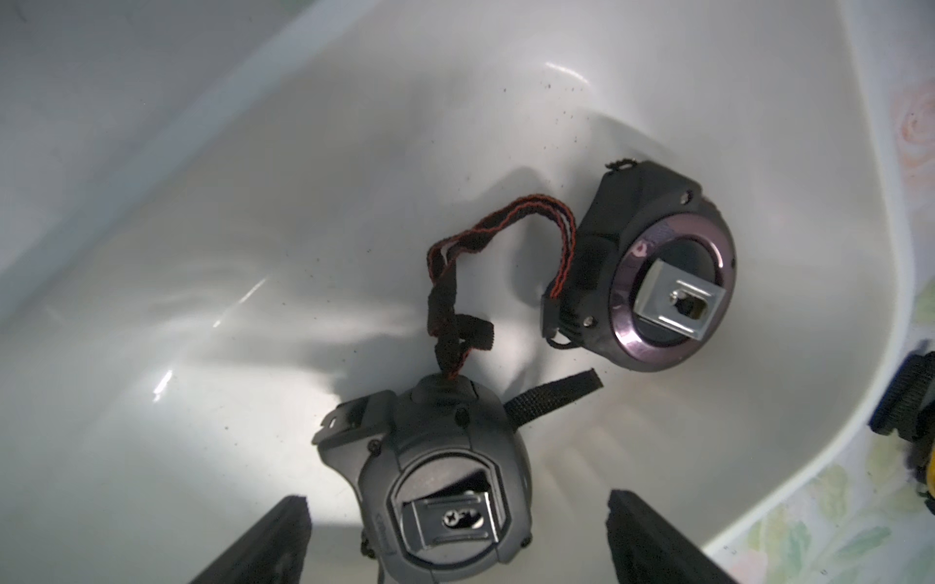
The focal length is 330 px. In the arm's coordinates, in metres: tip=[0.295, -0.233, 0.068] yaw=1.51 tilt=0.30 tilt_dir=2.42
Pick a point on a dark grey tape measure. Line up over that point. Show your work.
Dark grey tape measure: at (445, 479)
Spot straight below the gripper: (449, 466)
Gap right in the image ≈ -0.002 m
Gap up in the image ≈ -0.004 m
Image right, in the arm's axes = (cos(yaw), sin(yaw)) = (cos(1.51), sin(1.51)) = (0.061, 0.998)
Image up, in the arm's axes = (-sin(yaw), cos(yaw)) = (-0.998, 0.061)
Move = gap right · image right + gap up · image up = -0.002 · (0.061, 0.998) + (-0.004) · (-0.998, 0.061) = (0.004, -0.002) m
New position = tip + move = (0.295, -0.233) + (0.004, -0.002) = (0.299, -0.235) m
Distance to move = √(0.004² + (-0.002)²) = 0.004 m
Lined up before the move (within 0.02 m)? 0.004 < 0.02, so yes
